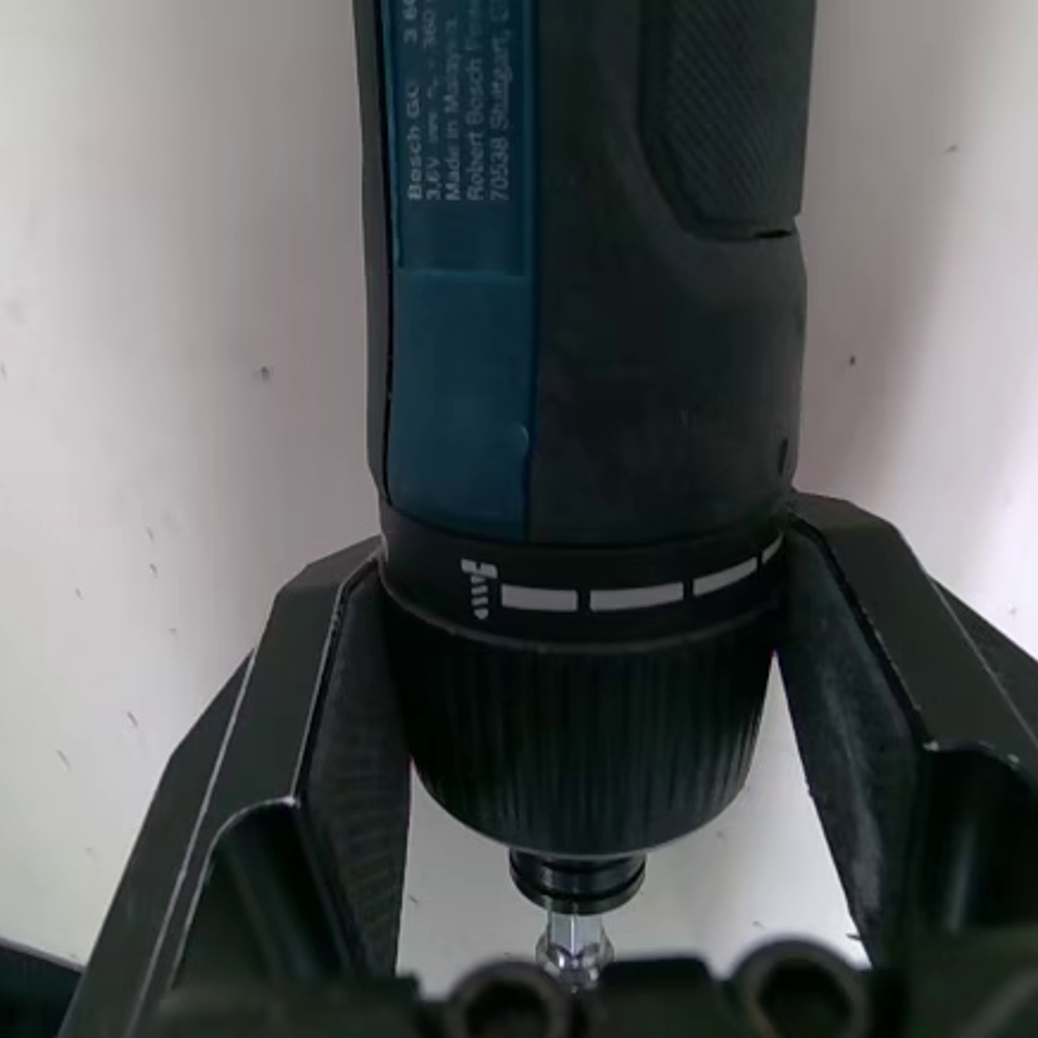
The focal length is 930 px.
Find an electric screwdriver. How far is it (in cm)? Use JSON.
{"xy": [584, 63], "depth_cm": 6.3}
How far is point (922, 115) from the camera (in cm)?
9.1
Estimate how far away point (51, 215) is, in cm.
11.8
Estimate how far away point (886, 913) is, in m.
0.068
